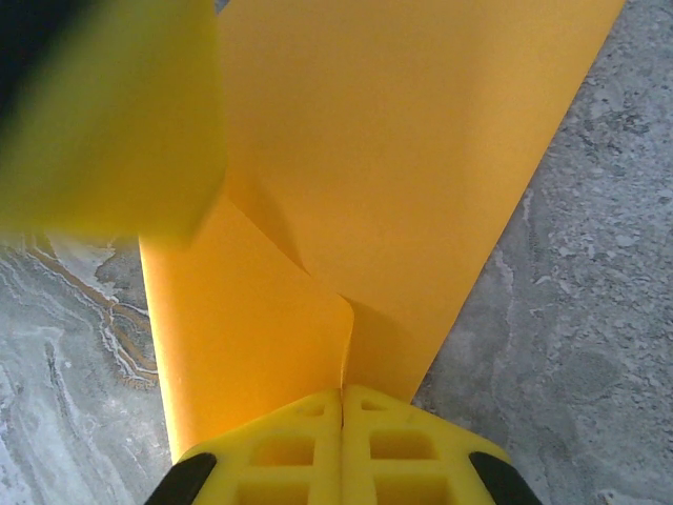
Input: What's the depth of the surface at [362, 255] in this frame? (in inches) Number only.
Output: 4.0
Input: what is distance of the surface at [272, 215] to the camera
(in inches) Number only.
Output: 4.2
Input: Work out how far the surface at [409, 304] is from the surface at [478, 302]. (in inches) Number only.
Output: 0.6
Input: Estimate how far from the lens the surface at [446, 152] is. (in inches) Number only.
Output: 4.0
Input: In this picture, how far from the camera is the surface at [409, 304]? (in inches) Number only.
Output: 3.8
